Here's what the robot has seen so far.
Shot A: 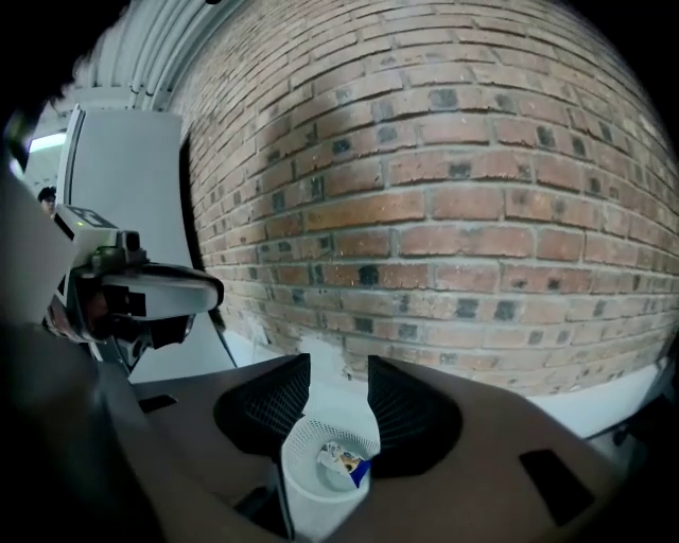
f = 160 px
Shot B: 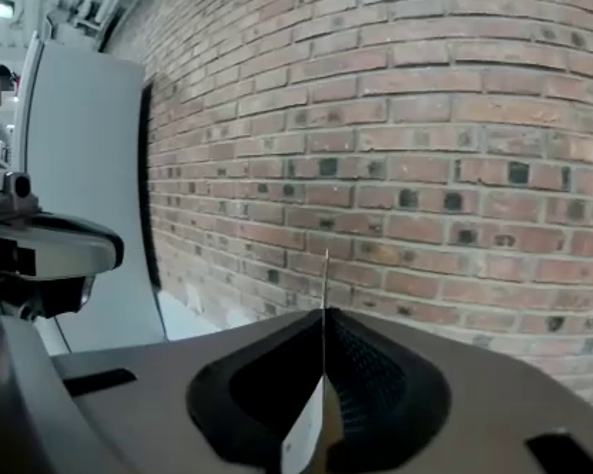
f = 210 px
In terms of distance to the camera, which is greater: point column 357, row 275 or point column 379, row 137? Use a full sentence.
Between point column 357, row 275 and point column 379, row 137, the one lying at greater depth is point column 357, row 275.

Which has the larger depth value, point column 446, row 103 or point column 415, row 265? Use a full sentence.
Comparing point column 446, row 103 with point column 415, row 265, the object at greater depth is point column 415, row 265.

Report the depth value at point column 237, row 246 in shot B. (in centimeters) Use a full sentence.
The distance between the lens and point column 237, row 246 in shot B is 67.0 cm.

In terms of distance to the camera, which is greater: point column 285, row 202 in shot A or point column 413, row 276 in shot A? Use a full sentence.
Of point column 285, row 202 in shot A and point column 413, row 276 in shot A, the one farther from the camera is point column 285, row 202 in shot A.

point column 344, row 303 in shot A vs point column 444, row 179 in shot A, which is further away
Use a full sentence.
Looking at point column 344, row 303 in shot A and point column 444, row 179 in shot A, the one further back is point column 344, row 303 in shot A.

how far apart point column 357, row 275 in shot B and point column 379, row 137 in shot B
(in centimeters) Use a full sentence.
The actual distance between point column 357, row 275 in shot B and point column 379, row 137 in shot B is close to 30.2 cm.

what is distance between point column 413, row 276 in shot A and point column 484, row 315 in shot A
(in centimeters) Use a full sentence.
Point column 413, row 276 in shot A and point column 484, row 315 in shot A are 15.3 cm apart.

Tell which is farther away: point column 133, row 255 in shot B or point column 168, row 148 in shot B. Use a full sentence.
From the camera's viewpoint, the farther of point column 133, row 255 in shot B and point column 168, row 148 in shot B is point column 133, row 255 in shot B.

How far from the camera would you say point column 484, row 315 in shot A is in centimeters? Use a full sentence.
As far as I can tell, point column 484, row 315 in shot A is 22.5 cm from the camera.

